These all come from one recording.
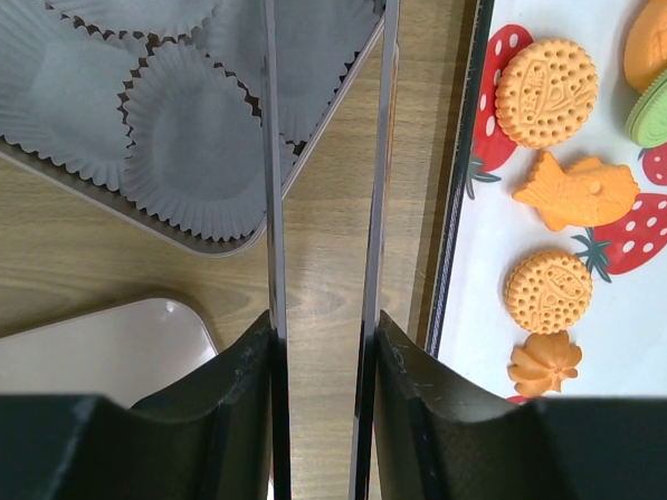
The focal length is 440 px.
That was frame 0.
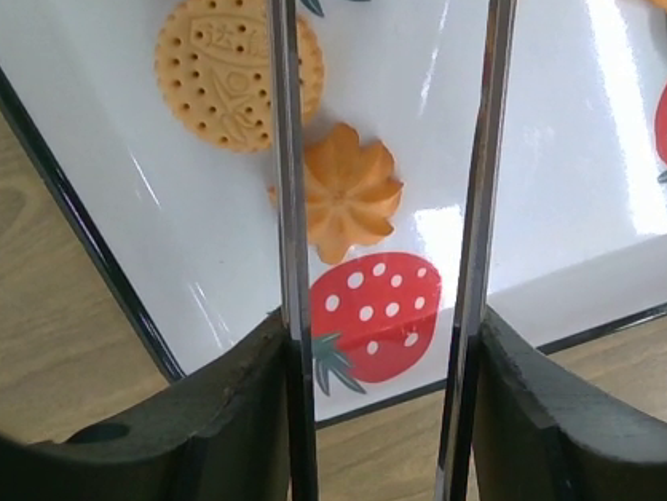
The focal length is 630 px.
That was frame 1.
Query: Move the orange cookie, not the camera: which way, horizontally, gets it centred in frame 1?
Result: right
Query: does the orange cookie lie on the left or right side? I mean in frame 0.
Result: right
